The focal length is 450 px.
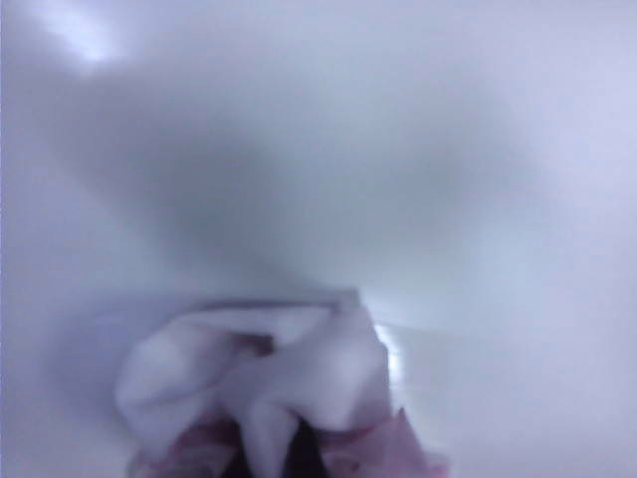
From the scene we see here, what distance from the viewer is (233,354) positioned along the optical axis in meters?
0.111
